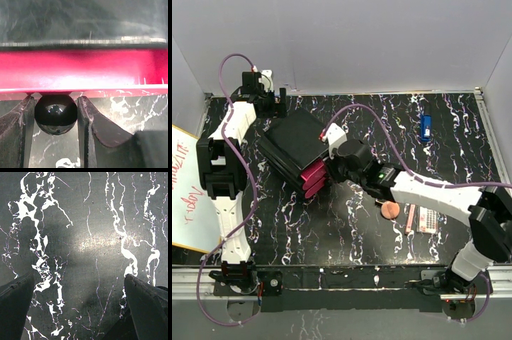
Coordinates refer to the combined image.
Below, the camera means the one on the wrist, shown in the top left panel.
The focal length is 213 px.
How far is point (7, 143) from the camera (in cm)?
7.8
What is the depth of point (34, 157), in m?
0.288
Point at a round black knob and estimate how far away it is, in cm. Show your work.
Location: (56, 115)
Edges: (55, 94), (55, 134)
Span in the image = 134 − 94 = 40 px
Actual span ≈ 2.7 cm
Distance from the camera = focal length × actual span / span in the image = 213 × 2.7 / 40 = 14.4 cm
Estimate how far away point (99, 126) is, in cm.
8.9
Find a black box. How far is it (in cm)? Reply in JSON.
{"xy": [50, 0], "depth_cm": 13.1}
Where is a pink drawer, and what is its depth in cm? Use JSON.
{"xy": [50, 73], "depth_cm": 15.7}
